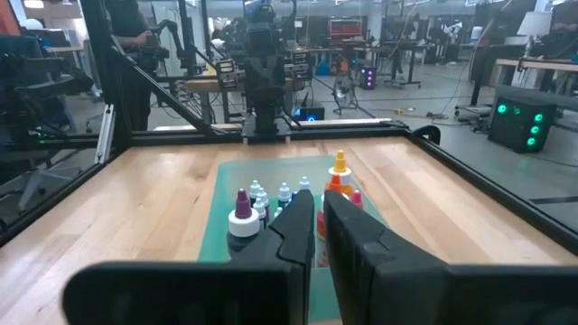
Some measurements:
straight-line distance the surface at (334, 22) to the surface at (550, 227):
4.10 m
the surface at (536, 212) depth value:
0.41 m
the surface at (393, 112) depth (from camera):
3.69 m
3D dist the surface at (536, 187) to the surface at (391, 56):
2.77 m
the surface at (550, 227) distance to camera:
0.38 m
the surface at (354, 50) camera range:
4.13 m
lens-to-surface at (334, 22) distance:
3.96 m
depth of the surface at (391, 56):
4.28 m
